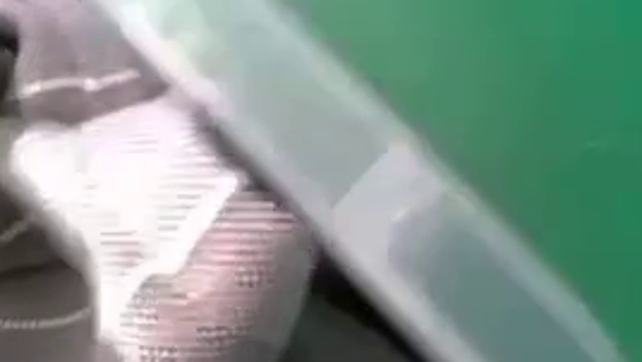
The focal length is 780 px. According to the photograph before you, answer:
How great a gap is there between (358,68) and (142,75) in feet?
0.430

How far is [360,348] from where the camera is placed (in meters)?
0.113

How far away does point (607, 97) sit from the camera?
225 millimetres

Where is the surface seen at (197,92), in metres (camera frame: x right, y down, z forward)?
(-0.017, -0.012, 0.113)

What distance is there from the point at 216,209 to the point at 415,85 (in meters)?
0.153

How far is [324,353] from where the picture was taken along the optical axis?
0.355 ft

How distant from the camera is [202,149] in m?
0.101

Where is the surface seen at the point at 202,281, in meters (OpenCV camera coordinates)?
(-0.013, 0.011, 0.088)

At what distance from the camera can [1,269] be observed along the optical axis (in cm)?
12.6

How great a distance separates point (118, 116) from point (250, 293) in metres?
0.038

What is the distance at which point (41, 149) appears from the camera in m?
0.108

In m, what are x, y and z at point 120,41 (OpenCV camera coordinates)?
(-0.030, -0.021, 0.125)

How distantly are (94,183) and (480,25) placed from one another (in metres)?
0.163

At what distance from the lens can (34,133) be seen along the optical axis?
11.3 centimetres

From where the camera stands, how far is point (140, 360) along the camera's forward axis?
0.085 metres

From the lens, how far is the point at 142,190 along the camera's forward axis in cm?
9.8

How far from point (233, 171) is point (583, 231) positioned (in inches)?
5.79
